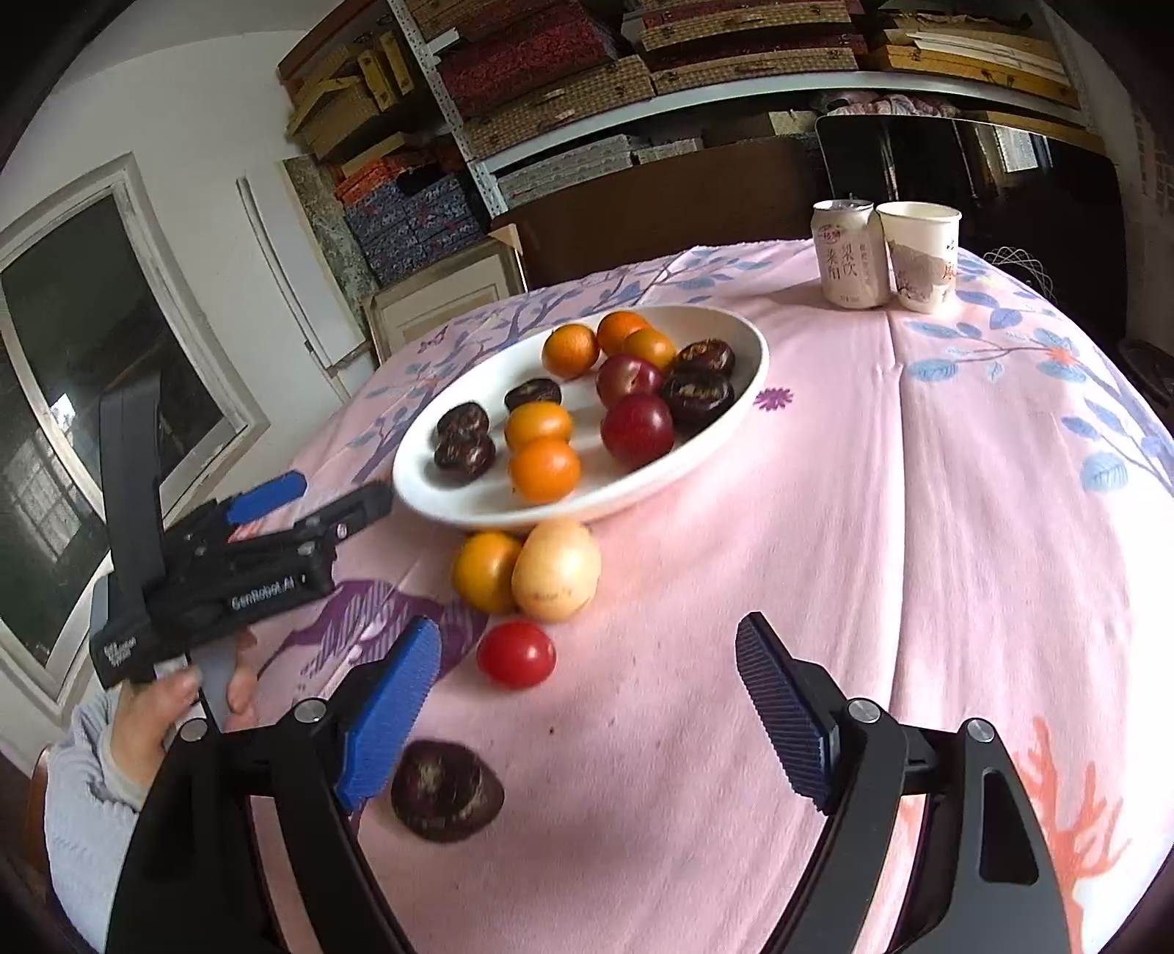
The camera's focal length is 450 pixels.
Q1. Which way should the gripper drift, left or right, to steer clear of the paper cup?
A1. Left

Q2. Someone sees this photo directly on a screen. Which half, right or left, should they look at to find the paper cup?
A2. Right

